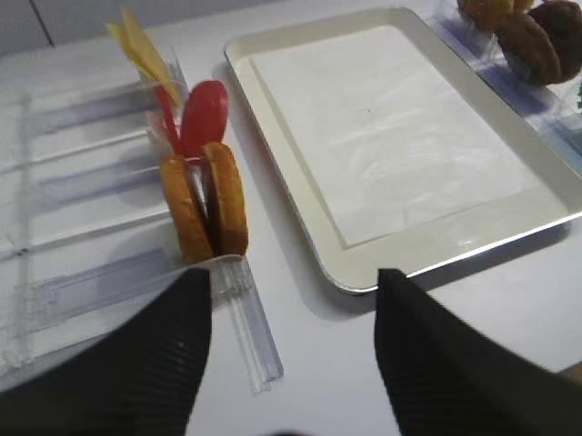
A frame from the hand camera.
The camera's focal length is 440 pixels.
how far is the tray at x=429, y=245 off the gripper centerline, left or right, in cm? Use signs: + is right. 12.2
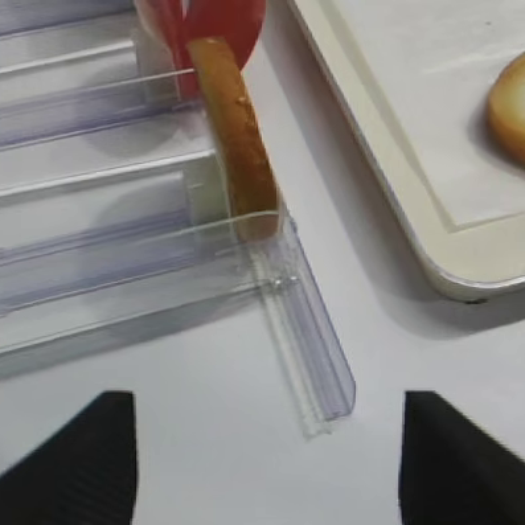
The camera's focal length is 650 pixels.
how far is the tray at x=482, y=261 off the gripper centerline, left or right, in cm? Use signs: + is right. 11.2
